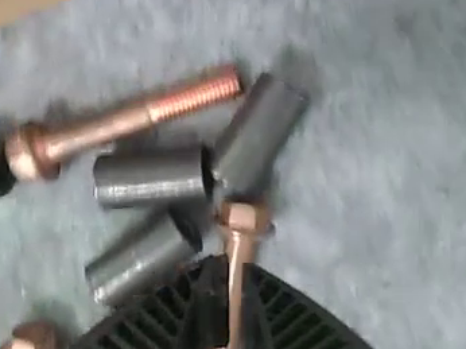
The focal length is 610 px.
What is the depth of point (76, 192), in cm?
20.2
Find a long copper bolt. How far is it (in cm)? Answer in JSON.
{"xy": [37, 150], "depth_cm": 18.5}
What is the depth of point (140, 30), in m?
0.195
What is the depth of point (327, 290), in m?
0.200
